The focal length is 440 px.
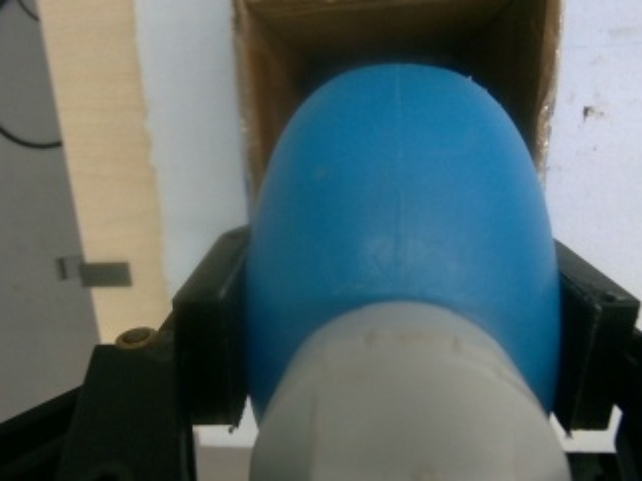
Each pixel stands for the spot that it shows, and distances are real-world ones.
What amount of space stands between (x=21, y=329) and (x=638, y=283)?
1.35m

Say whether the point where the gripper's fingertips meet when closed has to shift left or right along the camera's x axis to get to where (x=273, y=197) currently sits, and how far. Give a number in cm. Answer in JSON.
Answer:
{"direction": "left", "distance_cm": 2.3}

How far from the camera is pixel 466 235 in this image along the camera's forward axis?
7.0 cm

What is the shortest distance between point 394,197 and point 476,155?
1.9cm

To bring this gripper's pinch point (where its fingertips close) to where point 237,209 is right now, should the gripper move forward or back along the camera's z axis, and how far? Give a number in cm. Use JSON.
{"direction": "forward", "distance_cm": 21.6}

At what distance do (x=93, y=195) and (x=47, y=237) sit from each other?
0.89 metres

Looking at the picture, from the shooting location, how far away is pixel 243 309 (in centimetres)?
8.2

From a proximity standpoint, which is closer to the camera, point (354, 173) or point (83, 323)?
point (354, 173)

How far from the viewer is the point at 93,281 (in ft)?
1.24

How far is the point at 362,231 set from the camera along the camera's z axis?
0.231 feet

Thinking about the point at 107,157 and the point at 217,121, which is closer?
the point at 217,121

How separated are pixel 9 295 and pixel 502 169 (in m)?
1.37

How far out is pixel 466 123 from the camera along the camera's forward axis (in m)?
0.08

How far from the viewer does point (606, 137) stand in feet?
0.92

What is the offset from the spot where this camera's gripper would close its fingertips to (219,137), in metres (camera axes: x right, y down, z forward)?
(-0.087, -0.082, 0.206)

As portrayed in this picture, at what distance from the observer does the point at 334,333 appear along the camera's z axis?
0.06 meters

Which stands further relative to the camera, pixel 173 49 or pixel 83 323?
pixel 83 323

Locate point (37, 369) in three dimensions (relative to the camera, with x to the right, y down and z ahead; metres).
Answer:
(-0.761, 0.348, 1.195)

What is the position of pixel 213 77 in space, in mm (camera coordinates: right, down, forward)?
(-75, -116, 310)

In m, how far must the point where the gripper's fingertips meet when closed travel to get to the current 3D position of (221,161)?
0.24

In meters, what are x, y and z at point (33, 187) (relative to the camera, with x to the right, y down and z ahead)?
(-0.694, -0.129, 1.075)

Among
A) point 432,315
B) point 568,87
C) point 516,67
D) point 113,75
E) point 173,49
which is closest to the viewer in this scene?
point 432,315

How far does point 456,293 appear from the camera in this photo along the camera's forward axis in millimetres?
67

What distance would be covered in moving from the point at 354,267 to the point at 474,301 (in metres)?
0.02

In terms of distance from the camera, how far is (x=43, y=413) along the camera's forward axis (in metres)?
0.07

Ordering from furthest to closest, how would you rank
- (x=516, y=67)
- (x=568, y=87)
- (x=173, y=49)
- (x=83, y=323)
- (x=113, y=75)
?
(x=83, y=323), (x=113, y=75), (x=173, y=49), (x=568, y=87), (x=516, y=67)

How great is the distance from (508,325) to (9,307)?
4.558 feet
